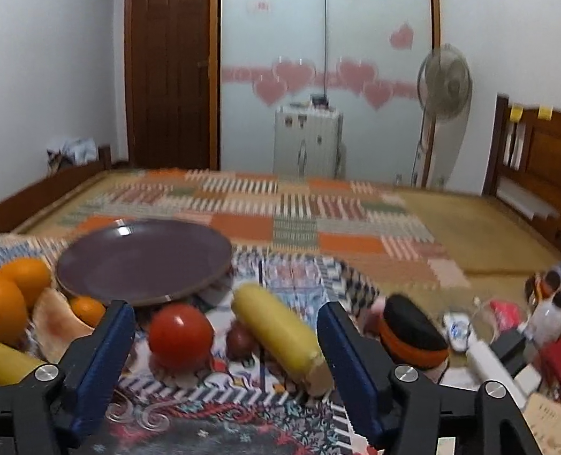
**Could you tell me how far apart the tomato near x=179, y=336 and the corn cobs near x=279, y=336 really are?
Options: 0.038 meters | 0.231 meters | 0.070 meters | 0.127 meters**
0.070 meters

**Compute the norm of the vector from the surface at x=53, y=8 to the surface at x=35, y=301.
Options: 2.242 meters | 1.256 meters**
2.242 meters

**In terms of depth, which comes first from the camera: the surface at x=455, y=6 or the tomato near x=179, y=336?
Options: the tomato near x=179, y=336 | the surface at x=455, y=6**
the tomato near x=179, y=336

**What's the z-distance of the corn cobs near x=279, y=336 from the camera?
Options: 0.126 meters | 0.226 meters**
0.226 meters

**Say the depth of the surface at x=35, y=301.
Options: 1.797 meters | 0.913 meters | 0.235 meters | 0.463 meters**
0.235 meters

**Could you estimate how far the surface at x=152, y=194 is from the camera?
Options: 1.120 meters | 0.589 meters**
1.120 meters

**Report the depth value at the surface at x=186, y=130.
Options: 1.327 meters | 2.675 meters**
2.675 meters

